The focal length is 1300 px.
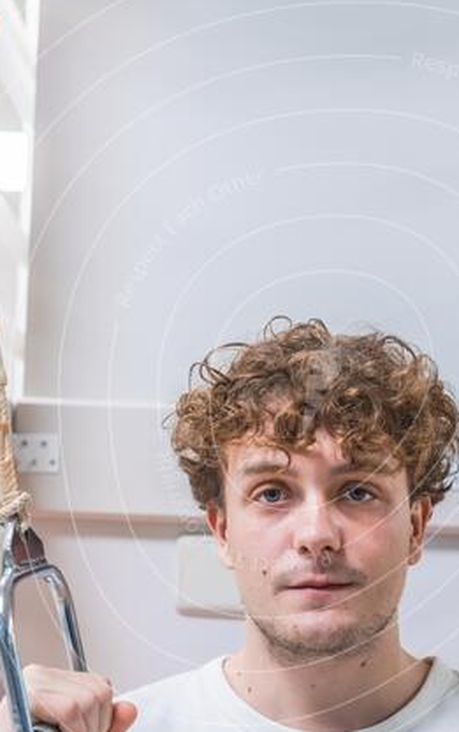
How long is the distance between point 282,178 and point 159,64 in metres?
0.12

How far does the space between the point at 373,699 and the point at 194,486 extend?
6.6 inches

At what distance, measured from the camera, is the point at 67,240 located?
90cm

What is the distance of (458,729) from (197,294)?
33 cm

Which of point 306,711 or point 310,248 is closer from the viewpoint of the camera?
point 306,711

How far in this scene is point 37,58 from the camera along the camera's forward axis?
3.01 feet

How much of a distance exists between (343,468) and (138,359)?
0.69 ft

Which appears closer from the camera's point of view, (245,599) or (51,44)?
(245,599)

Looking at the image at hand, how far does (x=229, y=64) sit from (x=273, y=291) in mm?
163

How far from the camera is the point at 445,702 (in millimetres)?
739

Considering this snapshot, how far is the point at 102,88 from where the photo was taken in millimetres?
905

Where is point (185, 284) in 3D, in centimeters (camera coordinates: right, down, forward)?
(-3, -5, 88)

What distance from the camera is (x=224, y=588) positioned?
0.87 metres

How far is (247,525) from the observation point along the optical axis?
2.41ft

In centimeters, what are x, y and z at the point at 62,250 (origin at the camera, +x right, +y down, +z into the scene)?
(-11, -8, 90)

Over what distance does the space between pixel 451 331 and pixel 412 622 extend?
0.65ft

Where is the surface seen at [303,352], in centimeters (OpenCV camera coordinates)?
(4, -1, 78)

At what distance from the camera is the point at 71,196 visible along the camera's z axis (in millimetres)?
900

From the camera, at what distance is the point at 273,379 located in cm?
77

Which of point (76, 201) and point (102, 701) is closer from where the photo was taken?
point (102, 701)

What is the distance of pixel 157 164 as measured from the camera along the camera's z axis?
90 centimetres
